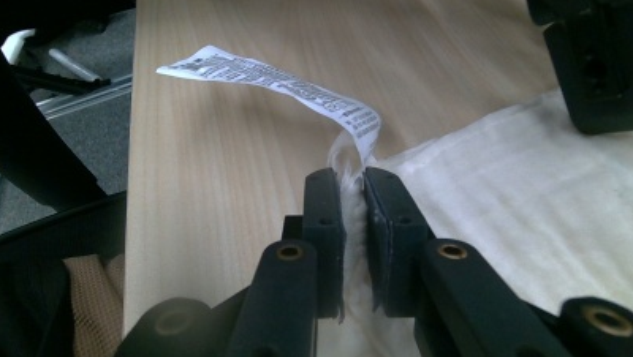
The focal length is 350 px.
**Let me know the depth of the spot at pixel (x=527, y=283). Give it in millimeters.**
I'd say 93 mm.

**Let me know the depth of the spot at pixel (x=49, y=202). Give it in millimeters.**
I'd say 354 mm.

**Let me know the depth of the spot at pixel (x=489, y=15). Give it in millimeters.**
I'd say 157 mm.

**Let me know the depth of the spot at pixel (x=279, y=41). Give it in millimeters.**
I'd say 170 mm.

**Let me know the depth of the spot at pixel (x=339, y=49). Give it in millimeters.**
I'd say 161 mm.

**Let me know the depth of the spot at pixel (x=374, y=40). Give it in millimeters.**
I'd say 160 mm.

